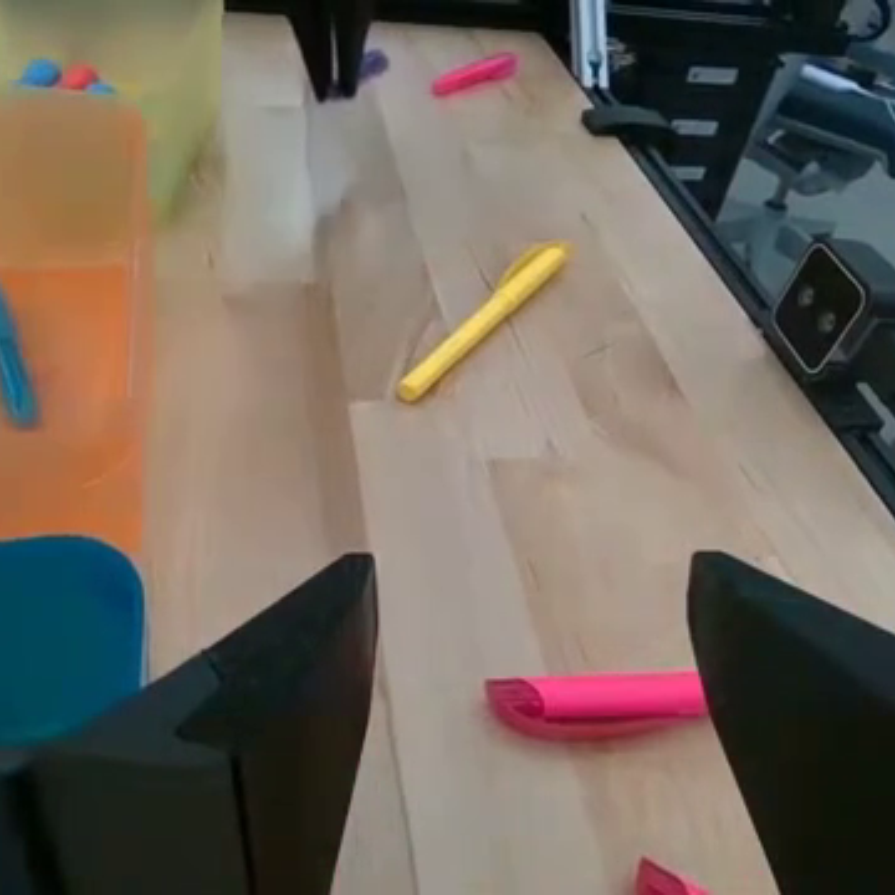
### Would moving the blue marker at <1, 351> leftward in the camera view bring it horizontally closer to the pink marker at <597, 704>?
no

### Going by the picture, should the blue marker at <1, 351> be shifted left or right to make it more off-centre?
left

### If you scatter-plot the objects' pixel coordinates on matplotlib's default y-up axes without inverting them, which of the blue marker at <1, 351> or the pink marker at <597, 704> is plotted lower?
the blue marker

